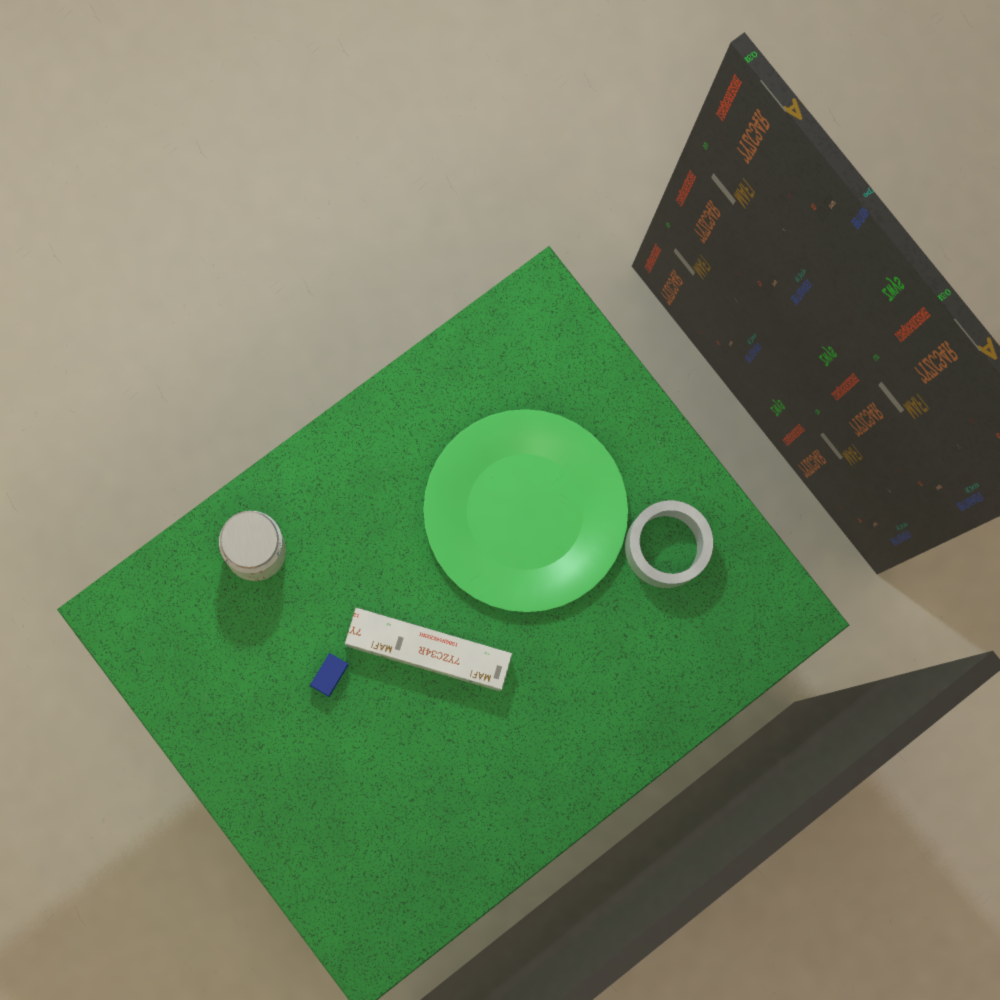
* **d(the point at [626, 337], the plate at [525, 510]):** 0.8m
* **range to the block at [329, 675]:** 2.3m
* **the plate at [525, 510] depth from viewpoint:** 2.4m
* **the jar at [252, 545] depth (from camera):** 2.2m
